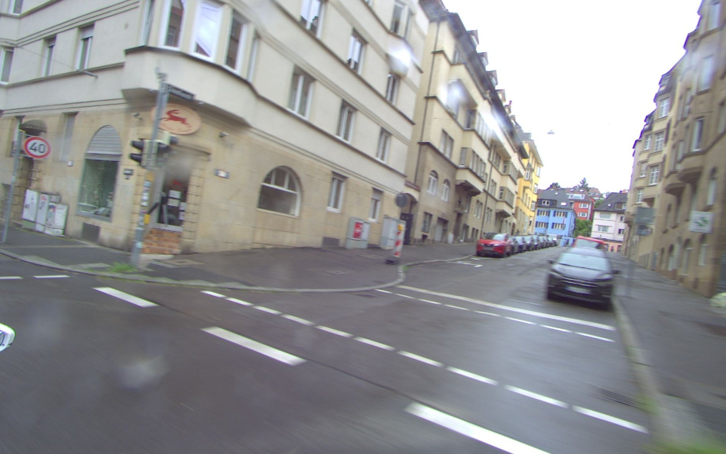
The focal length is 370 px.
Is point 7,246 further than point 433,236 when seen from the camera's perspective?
No

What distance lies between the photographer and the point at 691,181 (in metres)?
21.0

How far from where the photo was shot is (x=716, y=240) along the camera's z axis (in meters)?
16.3

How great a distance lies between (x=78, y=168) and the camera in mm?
12908

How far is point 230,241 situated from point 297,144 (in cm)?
467

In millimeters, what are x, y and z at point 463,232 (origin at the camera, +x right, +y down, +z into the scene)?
(9887, -472, 37171)

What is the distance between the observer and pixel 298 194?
15489 millimetres

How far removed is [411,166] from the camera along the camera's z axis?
26228 millimetres

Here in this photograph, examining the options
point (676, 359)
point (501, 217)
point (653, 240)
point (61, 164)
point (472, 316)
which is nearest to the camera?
point (676, 359)

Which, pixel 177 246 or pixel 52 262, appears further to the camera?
pixel 177 246

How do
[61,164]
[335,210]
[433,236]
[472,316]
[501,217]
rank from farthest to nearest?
1. [501,217]
2. [433,236]
3. [335,210]
4. [61,164]
5. [472,316]

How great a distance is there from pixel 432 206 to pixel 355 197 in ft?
35.3

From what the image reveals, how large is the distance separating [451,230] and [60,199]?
26487 millimetres

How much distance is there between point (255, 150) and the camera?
42.4ft

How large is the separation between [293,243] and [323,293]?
6.89 metres

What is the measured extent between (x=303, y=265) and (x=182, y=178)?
7.71 m

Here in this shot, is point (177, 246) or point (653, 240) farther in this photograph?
point (653, 240)

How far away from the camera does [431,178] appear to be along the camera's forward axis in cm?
2735

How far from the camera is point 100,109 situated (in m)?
12.6

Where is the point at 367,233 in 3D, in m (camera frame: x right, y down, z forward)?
(0.14, -0.16, 19.35)

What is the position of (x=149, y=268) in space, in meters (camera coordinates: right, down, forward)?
(-5.09, 0.72, 8.84)

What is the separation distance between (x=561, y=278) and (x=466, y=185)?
23027 millimetres

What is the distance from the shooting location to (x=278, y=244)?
14.4 meters
